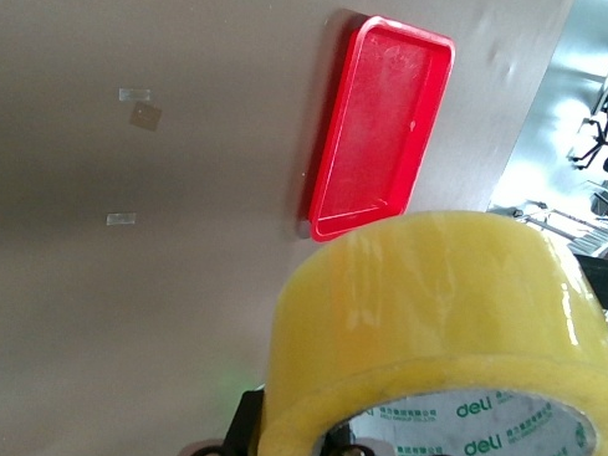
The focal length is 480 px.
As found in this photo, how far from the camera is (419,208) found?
1.030 m

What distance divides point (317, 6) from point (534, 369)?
57.1 cm

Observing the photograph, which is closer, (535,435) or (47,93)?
(535,435)

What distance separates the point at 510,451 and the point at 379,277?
8.8cm

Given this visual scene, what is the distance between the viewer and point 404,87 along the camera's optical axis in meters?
0.777

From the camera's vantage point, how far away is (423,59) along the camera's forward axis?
77.9 cm

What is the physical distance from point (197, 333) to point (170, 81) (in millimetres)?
355

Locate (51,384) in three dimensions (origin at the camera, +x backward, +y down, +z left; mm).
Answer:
(-546, 175, 282)

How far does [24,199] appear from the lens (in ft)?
1.441

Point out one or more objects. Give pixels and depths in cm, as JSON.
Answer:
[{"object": "tape", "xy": [459, 293], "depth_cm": 10.7}]

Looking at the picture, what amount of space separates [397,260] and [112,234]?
460mm

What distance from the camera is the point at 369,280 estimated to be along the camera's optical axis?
0.117 m

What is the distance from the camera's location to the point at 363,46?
2.179 ft

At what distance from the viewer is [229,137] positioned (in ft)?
1.889

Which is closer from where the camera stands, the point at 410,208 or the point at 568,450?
the point at 568,450

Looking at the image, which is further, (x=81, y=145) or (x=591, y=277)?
(x=81, y=145)

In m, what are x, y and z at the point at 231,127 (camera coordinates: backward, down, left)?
(-0.571, -0.118, 0.084)

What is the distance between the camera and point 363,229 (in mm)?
132
